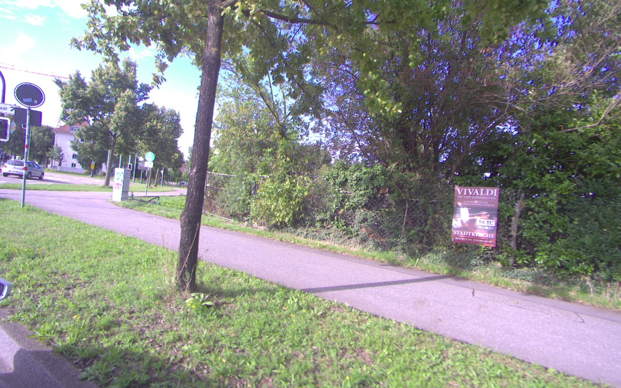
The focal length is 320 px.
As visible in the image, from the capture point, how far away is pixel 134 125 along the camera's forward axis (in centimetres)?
2384

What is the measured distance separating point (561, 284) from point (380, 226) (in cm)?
406

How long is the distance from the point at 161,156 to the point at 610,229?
1401 inches

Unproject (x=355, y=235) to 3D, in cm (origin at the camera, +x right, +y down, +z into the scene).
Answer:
(111, 80, 805)

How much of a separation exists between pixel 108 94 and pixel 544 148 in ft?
92.0

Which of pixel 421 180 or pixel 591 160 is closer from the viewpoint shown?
pixel 591 160

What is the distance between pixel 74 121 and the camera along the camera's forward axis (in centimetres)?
2278

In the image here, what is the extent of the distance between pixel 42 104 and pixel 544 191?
13.3 meters

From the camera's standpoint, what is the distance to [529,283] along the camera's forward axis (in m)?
6.05

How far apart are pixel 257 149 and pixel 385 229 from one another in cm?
629

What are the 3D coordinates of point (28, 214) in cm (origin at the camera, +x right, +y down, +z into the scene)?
(-737, 30, 829)

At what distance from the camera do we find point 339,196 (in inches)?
329

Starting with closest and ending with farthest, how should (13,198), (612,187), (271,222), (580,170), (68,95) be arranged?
(612,187)
(580,170)
(271,222)
(13,198)
(68,95)

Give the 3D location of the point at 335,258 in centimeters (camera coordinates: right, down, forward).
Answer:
(52, 118, 701)

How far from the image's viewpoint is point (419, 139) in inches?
351

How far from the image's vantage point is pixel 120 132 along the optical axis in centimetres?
2714

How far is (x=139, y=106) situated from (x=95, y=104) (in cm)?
327

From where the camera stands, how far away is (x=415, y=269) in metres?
6.67

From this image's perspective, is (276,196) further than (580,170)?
Yes

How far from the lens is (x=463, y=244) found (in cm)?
679

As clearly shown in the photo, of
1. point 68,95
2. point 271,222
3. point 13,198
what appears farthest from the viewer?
point 68,95

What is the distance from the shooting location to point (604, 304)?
5290 mm

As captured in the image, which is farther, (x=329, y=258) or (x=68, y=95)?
(x=68, y=95)
